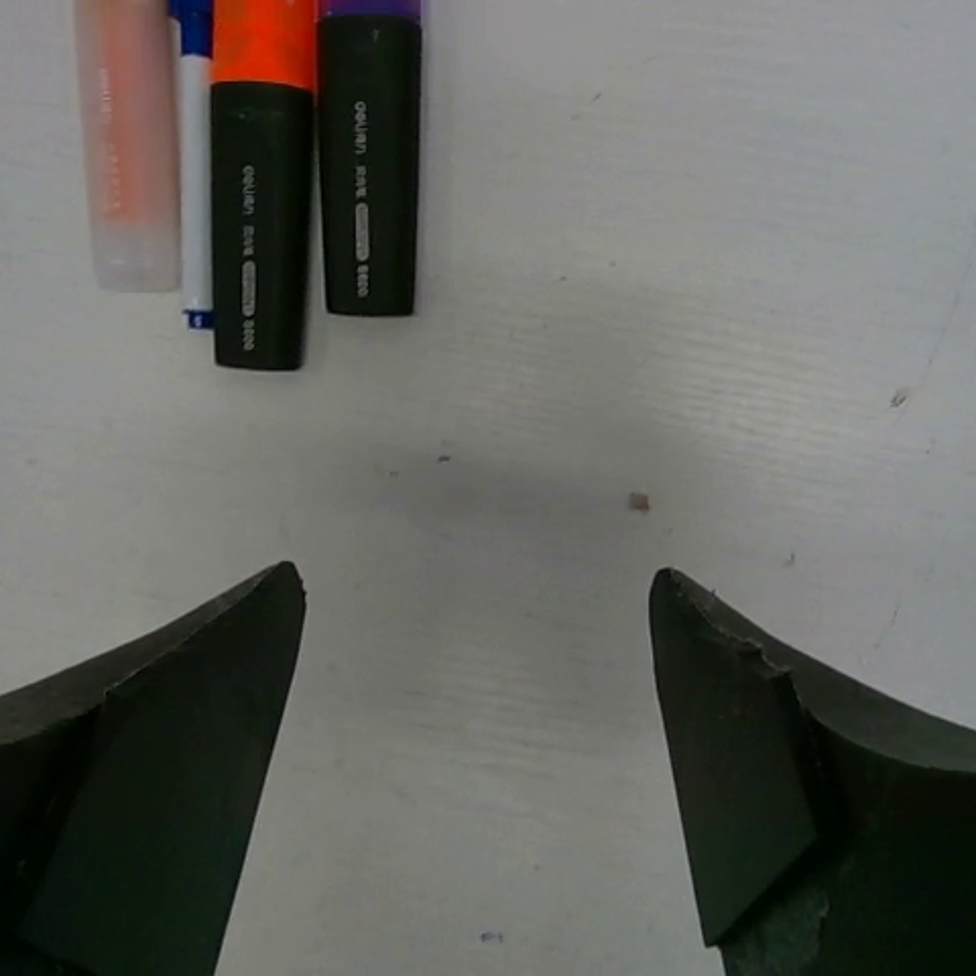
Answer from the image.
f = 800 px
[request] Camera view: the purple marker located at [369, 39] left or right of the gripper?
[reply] left
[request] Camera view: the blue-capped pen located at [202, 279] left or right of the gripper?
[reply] left
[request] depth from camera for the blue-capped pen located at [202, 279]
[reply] about 0.221 metres
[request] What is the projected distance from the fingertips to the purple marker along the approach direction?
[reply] about 0.130 metres
